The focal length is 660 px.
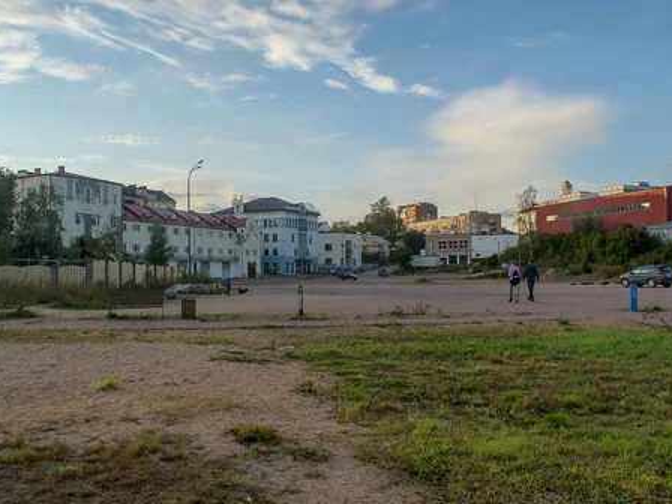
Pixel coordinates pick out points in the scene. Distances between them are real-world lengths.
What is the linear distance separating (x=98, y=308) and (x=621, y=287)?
125 feet

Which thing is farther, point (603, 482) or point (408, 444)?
point (408, 444)

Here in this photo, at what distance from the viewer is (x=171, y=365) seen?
32.5 ft

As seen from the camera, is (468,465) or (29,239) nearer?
(468,465)

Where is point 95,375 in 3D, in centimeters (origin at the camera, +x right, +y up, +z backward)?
(-324, -167, -880)

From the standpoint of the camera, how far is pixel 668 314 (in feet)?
71.7

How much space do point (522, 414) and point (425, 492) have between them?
2640 mm

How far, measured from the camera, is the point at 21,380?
331 inches

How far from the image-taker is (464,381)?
877 centimetres

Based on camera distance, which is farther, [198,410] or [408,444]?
[198,410]

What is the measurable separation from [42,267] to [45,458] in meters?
30.0

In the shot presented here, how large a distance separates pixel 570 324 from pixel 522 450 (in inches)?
533

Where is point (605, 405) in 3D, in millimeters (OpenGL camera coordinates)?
(3028, -1731, -7463)

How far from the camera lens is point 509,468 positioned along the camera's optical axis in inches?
198

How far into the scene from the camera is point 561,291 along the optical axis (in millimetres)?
42398

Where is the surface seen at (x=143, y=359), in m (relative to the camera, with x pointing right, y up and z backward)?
(-3.07, -1.71, -10.42)

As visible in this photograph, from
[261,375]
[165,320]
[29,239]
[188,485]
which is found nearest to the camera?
[188,485]

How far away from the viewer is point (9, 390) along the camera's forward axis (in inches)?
305

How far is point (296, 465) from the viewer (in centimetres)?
515

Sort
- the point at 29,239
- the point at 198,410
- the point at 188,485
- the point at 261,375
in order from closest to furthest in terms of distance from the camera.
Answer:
the point at 188,485
the point at 198,410
the point at 261,375
the point at 29,239

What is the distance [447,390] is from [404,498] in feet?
12.6

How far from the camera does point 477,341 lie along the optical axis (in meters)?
13.5

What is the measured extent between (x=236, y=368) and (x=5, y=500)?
5.54 m
